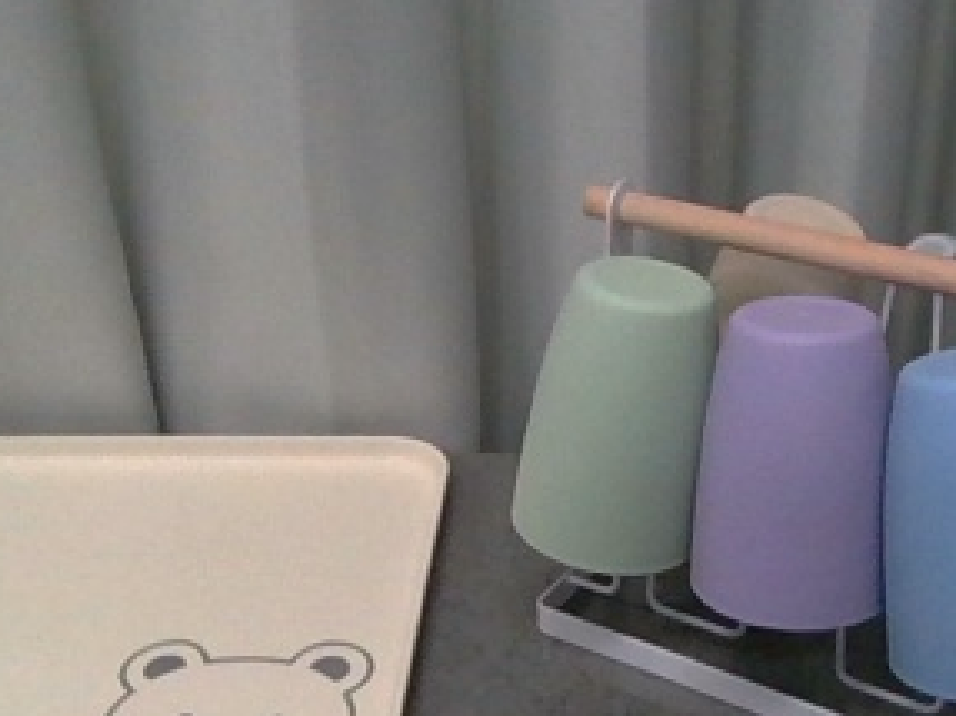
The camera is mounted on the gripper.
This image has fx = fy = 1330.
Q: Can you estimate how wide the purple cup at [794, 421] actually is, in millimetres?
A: approximately 64 millimetres
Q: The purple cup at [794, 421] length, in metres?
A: approximately 0.118 metres
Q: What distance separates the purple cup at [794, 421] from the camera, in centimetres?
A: approximately 45.5 centimetres
